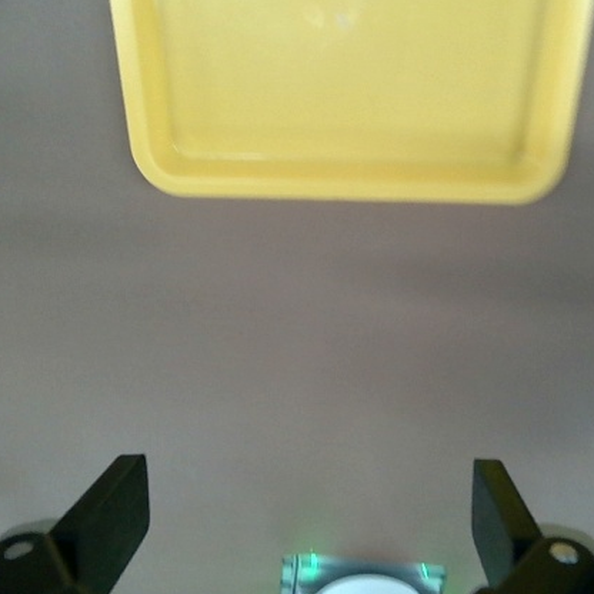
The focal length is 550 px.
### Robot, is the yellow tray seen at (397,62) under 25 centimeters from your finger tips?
Nope.

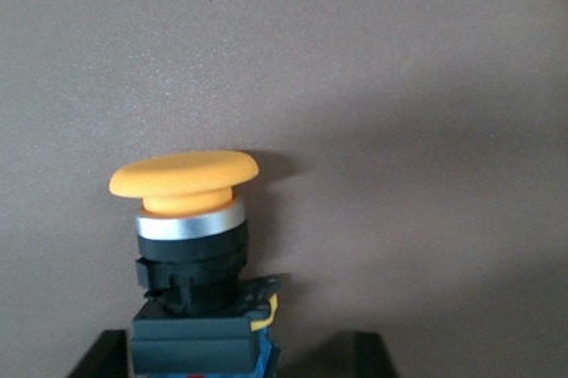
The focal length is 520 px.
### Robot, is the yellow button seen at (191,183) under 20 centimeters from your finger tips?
Yep.

